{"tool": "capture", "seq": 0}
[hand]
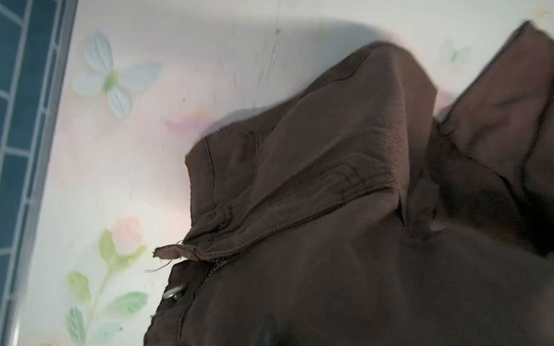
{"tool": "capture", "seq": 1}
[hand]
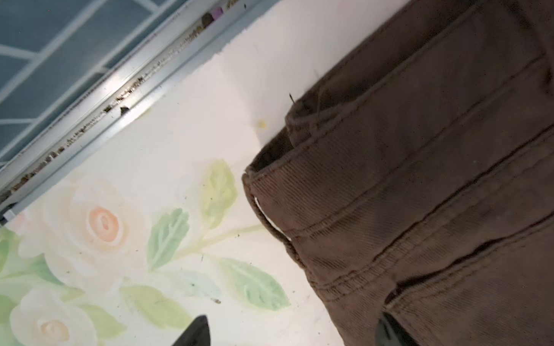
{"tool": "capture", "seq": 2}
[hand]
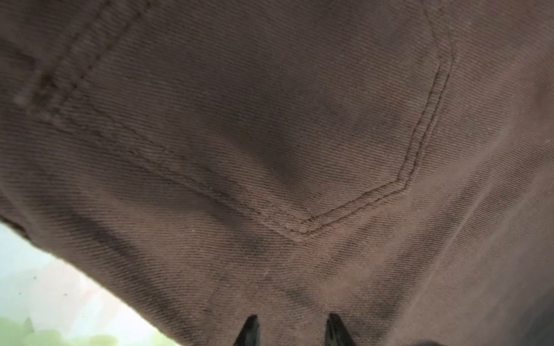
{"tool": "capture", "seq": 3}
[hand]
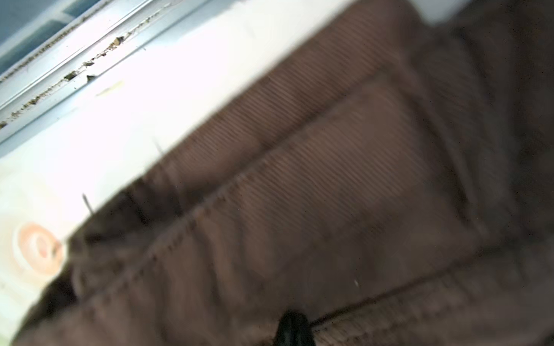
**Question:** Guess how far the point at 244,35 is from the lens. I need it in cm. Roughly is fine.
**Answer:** Roughly 9 centimeters.

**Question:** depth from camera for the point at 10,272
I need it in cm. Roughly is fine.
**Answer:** Roughly 12 centimeters.

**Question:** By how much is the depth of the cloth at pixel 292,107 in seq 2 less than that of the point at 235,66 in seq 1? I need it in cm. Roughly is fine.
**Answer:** 5 centimeters.

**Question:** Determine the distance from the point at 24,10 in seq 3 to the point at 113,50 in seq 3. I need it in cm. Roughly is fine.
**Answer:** Roughly 3 centimeters.

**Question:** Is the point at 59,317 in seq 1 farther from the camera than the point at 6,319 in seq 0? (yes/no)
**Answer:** No.

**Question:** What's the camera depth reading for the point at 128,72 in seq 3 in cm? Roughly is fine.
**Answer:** Roughly 10 centimeters.

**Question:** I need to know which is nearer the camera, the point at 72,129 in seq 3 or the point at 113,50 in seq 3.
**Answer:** The point at 72,129 in seq 3.

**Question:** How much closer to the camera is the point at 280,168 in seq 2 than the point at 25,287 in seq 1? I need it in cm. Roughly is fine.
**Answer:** 9 centimeters.

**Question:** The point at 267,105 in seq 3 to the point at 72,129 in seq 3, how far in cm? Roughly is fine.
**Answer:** Roughly 8 centimeters.

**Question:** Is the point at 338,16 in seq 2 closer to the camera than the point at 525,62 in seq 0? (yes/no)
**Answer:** Yes.

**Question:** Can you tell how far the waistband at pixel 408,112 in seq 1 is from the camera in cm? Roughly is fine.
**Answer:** Roughly 13 centimeters.

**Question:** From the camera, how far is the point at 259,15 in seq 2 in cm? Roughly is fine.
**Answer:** Roughly 9 centimeters.

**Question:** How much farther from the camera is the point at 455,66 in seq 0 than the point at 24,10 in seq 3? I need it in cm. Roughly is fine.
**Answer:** 24 centimeters.

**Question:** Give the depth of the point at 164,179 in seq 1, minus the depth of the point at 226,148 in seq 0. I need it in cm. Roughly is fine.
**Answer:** -17 centimeters.

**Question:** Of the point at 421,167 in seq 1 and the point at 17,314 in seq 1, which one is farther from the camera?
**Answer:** The point at 17,314 in seq 1.

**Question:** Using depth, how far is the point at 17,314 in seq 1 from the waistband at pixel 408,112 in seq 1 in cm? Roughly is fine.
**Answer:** Roughly 31 centimeters.

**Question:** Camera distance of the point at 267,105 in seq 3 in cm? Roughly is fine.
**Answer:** Roughly 10 centimeters.

